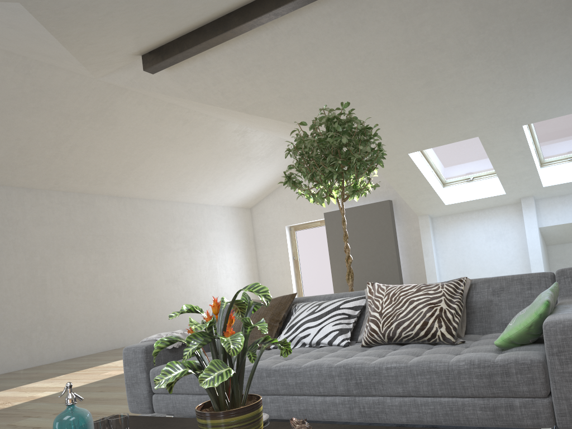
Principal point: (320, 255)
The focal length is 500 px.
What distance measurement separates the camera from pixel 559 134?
7.46 m

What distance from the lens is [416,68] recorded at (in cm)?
583

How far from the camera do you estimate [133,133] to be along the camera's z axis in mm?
7743

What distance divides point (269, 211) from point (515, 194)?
609 cm

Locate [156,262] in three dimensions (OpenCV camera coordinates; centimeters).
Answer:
(-325, 14, 982)

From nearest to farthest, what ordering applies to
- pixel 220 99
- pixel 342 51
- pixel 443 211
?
pixel 342 51, pixel 220 99, pixel 443 211

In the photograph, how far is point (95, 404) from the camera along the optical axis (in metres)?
4.05

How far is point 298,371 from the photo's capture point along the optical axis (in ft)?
7.63

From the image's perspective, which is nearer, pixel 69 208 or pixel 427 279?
pixel 69 208

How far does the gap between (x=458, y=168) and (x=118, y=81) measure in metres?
5.48

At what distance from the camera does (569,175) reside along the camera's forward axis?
798 cm

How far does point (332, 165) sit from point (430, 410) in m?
1.96

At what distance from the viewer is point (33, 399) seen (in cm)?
467

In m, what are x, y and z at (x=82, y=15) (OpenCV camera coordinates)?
(-1.81, -1.83, 3.77)

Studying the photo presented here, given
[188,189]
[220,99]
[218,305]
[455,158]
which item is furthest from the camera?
[188,189]

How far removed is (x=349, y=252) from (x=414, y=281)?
23.8ft

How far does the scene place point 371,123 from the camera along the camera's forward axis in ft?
22.6

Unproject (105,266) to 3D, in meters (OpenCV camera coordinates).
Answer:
(-3.82, 0.19, 8.82)

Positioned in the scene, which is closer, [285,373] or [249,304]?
[249,304]

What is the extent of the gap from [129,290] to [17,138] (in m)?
3.38

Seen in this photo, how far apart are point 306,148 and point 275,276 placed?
29.8ft

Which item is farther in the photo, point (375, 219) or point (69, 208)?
point (375, 219)

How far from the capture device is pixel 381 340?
2.52 m
